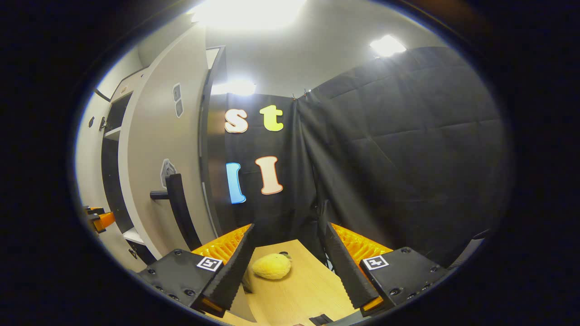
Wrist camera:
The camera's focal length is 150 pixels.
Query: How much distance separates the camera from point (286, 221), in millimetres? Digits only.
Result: 1070
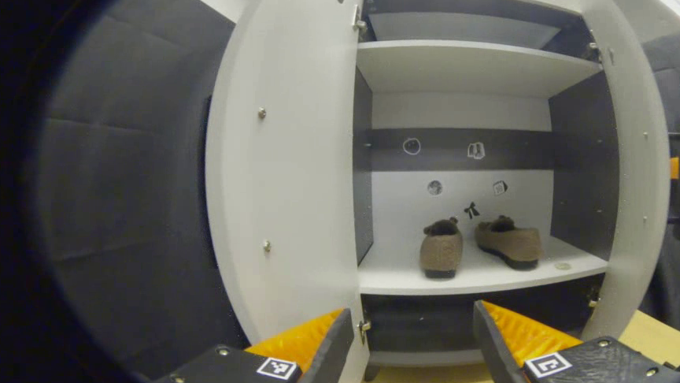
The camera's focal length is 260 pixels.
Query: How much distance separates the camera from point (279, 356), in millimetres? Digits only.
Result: 92
